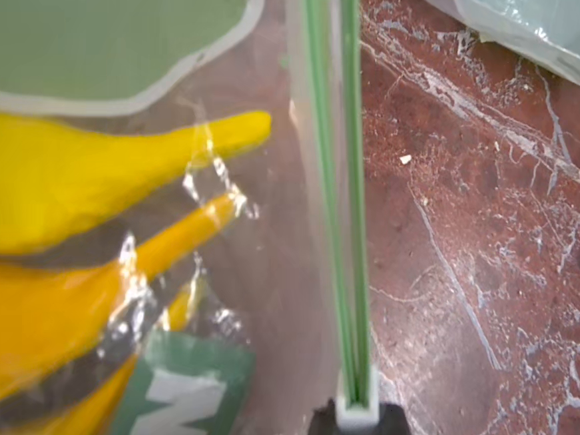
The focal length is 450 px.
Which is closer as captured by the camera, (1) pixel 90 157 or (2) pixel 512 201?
(1) pixel 90 157

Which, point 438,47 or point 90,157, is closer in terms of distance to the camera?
point 90,157

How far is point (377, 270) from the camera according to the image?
15.9 cm

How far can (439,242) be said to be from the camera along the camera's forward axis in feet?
0.545

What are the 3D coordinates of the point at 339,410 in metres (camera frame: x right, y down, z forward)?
(0.010, 0.035, 0.090)

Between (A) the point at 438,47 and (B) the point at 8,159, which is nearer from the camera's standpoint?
(B) the point at 8,159

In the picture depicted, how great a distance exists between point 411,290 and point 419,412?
3.8cm

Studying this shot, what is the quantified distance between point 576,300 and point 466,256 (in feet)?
0.178

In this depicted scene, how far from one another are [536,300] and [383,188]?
2.98 inches

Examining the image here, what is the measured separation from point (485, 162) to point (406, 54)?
2.13 inches

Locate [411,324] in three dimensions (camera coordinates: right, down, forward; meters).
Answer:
(0.044, 0.035, 0.158)

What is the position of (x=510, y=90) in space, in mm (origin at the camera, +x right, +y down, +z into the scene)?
(100, -54, 187)

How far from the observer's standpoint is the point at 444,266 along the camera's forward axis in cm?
16.5

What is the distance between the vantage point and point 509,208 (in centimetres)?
17.5

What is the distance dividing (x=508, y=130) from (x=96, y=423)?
6.82 inches

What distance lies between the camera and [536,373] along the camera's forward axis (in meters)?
0.165

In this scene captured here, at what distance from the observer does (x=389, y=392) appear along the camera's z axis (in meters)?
0.152

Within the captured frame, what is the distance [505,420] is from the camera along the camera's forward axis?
0.159 metres

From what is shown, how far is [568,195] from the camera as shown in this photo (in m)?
0.183

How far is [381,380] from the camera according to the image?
0.502 feet
